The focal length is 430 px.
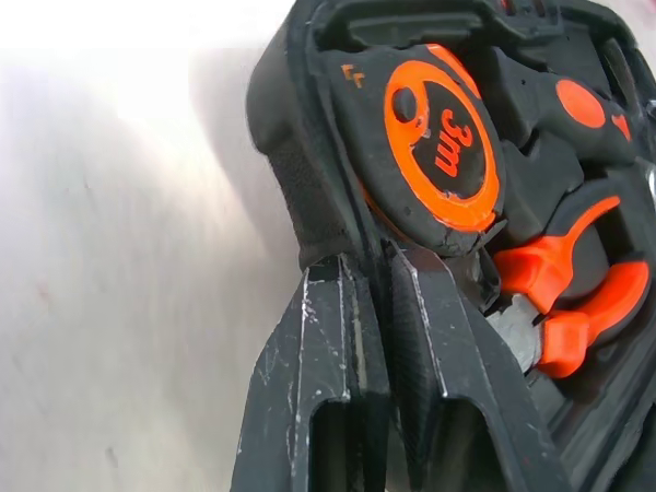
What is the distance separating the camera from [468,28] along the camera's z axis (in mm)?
137

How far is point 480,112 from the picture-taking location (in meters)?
0.12

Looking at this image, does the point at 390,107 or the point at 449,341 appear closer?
the point at 449,341

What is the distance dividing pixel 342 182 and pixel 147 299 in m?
0.06

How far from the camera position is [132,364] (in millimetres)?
101

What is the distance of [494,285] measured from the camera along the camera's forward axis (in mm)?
120

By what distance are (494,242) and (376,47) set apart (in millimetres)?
66

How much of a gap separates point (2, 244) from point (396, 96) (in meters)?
0.10

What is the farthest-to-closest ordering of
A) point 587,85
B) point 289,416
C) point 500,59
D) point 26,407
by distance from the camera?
point 587,85 > point 500,59 > point 26,407 > point 289,416

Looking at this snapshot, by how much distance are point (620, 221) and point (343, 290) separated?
0.14 m

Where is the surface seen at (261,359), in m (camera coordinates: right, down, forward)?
(-0.010, 0.017, 0.066)

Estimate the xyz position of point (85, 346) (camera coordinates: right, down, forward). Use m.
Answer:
(-0.055, 0.023, 0.097)

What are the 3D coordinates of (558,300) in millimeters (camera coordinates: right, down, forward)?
(74, 17, 138)

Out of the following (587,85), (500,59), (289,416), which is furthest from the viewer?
(587,85)

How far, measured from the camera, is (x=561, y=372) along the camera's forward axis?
5.17 inches

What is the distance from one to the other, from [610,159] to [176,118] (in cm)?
15.7

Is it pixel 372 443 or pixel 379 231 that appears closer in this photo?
pixel 372 443

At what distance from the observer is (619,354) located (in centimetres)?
14.6

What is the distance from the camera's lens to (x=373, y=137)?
0.318 feet

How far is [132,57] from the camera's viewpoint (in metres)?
0.12

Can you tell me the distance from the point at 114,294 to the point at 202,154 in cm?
4.6

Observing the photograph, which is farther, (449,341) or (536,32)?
(536,32)

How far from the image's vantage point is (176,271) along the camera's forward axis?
11.1cm
